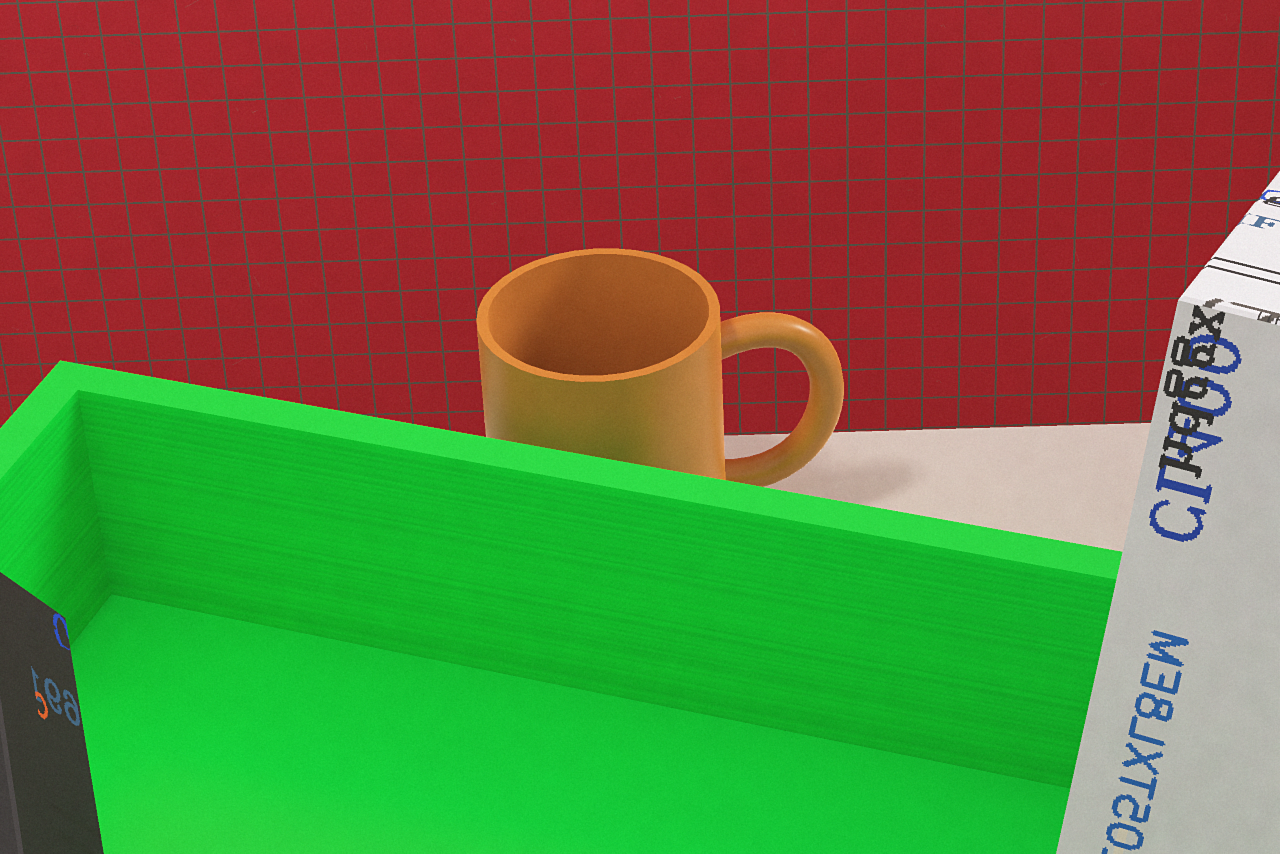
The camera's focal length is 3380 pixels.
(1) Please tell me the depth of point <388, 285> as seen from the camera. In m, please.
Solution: 1.28 m
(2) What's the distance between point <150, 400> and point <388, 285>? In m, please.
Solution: 0.35 m
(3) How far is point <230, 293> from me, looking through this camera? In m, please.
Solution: 1.28 m
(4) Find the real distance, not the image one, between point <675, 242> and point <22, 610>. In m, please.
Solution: 0.54 m
